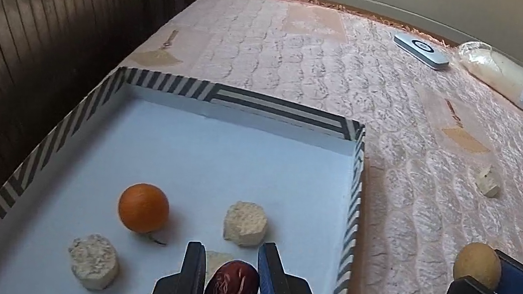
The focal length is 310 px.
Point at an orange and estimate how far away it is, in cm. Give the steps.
Location: (142, 208)
Edges: (117, 208), (169, 208)
Size in pixels = 169 - 117 = 52 px
True size ~ 3.2 cm
Depth = focal length * true size / size in pixels = 310 * 3.2 / 52 = 19.1 cm
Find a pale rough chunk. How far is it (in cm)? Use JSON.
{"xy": [95, 260], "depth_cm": 16.4}
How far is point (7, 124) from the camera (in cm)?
31.3
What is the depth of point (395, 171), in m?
0.246
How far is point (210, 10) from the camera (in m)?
0.470
